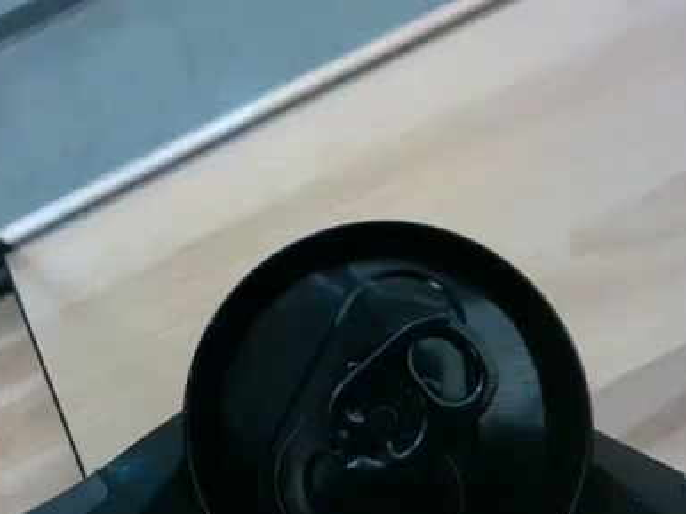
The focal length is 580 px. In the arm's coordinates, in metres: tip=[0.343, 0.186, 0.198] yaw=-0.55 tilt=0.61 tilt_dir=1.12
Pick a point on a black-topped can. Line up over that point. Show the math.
Black-topped can: at (386, 424)
Going straight down, the gripper lands at: (372, 425)
Offset right in the image ≈ 0.002 m
Offset up in the image ≈ -0.002 m
Image right, in the arm's axes = (cos(yaw), sin(yaw)) = (cos(-0.55), sin(-0.55)) = (0.853, -0.523)
Image up, in the arm's axes = (-sin(yaw), cos(yaw)) = (0.523, 0.853)
Move = offset right * image right + offset up * image up = 0.002 * (0.853, -0.523) + (-0.002) * (0.523, 0.853) = (0.001, -0.003) m
Target = tip + move = (0.343, 0.186) + (0.001, -0.003) = (0.344, 0.183) m
Distance to move = sqrt(0.001^2 + (-0.003)^2) = 0.003 m
Lined up before the move (within 0.02 m)? 0.003 < 0.02, so yes
